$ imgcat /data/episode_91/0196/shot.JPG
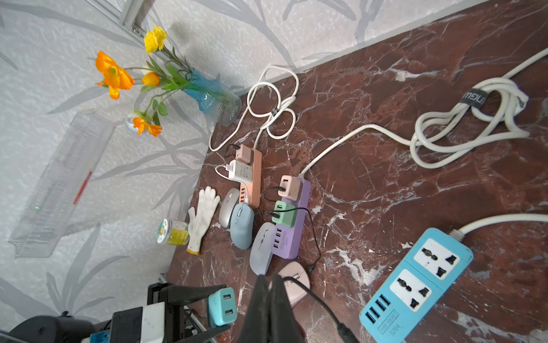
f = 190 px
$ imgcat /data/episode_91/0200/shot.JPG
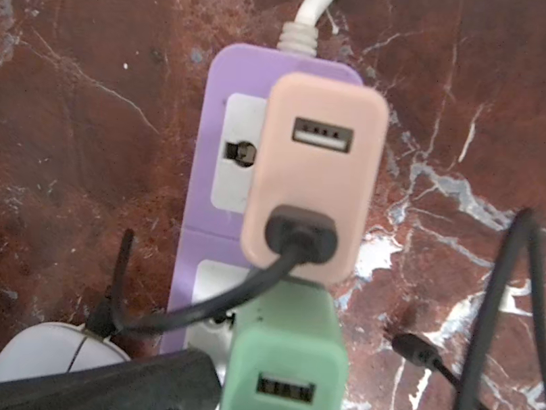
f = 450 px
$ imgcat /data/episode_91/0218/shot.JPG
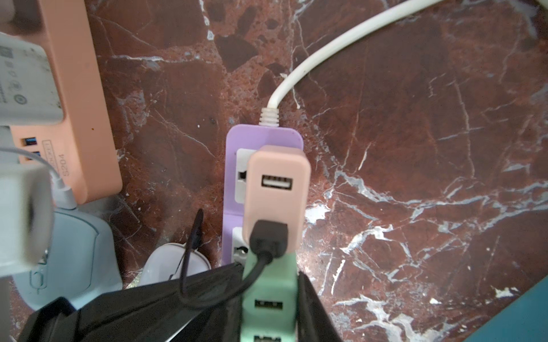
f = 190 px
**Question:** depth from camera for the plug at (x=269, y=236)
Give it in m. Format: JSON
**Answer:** {"estimate_m": 0.072}

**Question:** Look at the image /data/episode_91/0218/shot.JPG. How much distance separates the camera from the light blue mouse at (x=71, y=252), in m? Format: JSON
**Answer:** {"estimate_m": 0.130}

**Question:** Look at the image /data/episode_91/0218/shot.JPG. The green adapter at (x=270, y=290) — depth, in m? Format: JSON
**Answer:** {"estimate_m": 0.077}

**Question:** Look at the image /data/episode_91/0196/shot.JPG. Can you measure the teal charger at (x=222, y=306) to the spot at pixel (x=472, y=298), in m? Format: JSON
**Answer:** {"estimate_m": 0.317}

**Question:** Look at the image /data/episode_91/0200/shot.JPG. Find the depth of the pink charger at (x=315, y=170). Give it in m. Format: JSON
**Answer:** {"estimate_m": 0.095}

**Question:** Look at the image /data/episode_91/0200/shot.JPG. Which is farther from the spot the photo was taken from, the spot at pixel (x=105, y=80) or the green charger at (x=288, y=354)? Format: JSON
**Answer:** {"estimate": "spot at pixel (x=105, y=80)"}

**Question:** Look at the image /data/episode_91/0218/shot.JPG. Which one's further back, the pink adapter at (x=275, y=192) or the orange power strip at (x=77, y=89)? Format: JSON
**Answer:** {"estimate": "orange power strip"}

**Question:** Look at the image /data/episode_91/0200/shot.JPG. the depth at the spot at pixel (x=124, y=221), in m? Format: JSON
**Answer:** {"estimate_m": 0.176}

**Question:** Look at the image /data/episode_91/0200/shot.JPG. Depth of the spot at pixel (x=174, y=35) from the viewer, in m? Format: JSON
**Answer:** {"estimate_m": 0.168}

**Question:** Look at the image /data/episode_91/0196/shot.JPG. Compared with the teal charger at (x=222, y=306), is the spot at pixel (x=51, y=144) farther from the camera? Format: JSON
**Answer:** {"estimate": true}

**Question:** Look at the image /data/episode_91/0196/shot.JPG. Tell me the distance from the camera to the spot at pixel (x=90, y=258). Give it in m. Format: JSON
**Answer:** {"estimate_m": 0.604}

